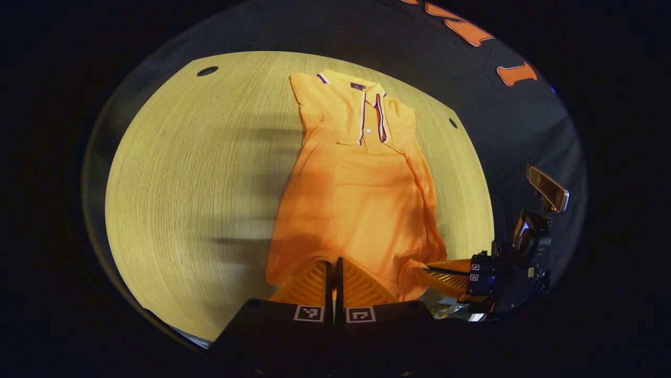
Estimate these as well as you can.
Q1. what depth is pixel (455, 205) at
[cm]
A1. 34.3 centimetres.

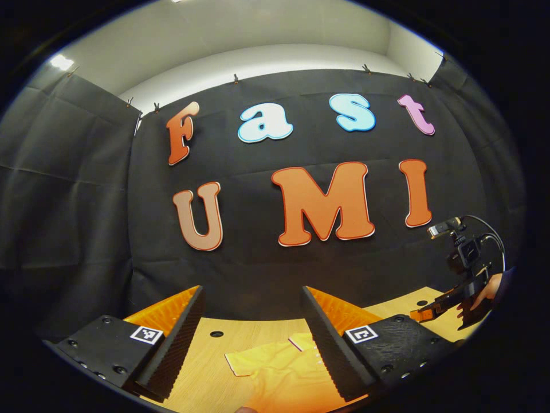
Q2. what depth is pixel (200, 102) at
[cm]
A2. 85.5 centimetres.

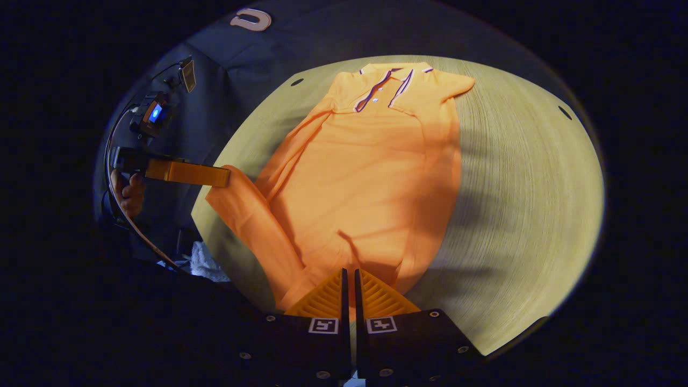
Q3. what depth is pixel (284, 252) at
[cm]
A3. 17.2 centimetres.

